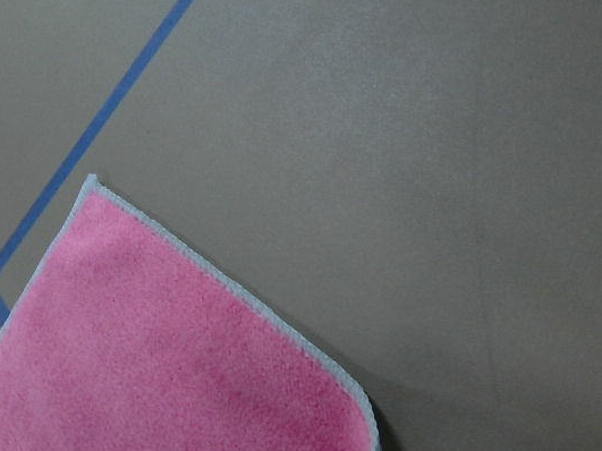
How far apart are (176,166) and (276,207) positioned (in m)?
0.065

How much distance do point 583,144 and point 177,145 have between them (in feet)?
0.610

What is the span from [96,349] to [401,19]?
0.690 ft

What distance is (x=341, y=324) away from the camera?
20.9cm

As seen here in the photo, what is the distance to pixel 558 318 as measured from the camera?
0.176 m

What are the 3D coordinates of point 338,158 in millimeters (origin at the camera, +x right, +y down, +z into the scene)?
(16, -29, 228)

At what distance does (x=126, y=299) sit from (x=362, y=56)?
0.160 m

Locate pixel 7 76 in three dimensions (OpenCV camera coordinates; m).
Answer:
(-0.195, -0.099, 0.353)

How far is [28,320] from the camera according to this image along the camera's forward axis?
0.929 ft

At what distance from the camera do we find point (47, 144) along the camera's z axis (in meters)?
0.318

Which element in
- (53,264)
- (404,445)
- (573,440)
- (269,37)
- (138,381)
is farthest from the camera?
(53,264)

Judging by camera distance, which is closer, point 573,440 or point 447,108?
point 573,440

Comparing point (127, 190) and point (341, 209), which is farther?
point (127, 190)

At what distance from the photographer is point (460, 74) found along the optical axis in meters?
0.213

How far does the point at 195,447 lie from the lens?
0.718 feet

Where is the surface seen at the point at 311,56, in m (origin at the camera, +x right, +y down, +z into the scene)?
(0.005, -0.080, 0.248)

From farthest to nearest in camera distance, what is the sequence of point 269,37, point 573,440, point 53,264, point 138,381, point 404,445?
1. point 53,264
2. point 269,37
3. point 138,381
4. point 404,445
5. point 573,440

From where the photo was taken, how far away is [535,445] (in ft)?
0.555

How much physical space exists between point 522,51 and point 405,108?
49 mm

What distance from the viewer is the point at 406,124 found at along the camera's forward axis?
218 mm

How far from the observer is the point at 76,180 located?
299mm

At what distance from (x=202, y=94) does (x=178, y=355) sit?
5.17 inches

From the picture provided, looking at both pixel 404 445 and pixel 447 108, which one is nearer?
pixel 404 445
